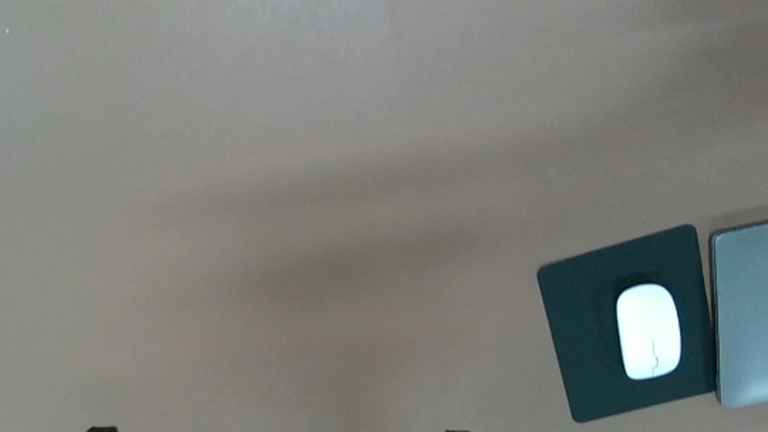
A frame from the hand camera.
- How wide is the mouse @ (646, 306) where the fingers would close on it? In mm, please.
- 61 millimetres.
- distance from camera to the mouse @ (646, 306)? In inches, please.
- 22.5 inches.
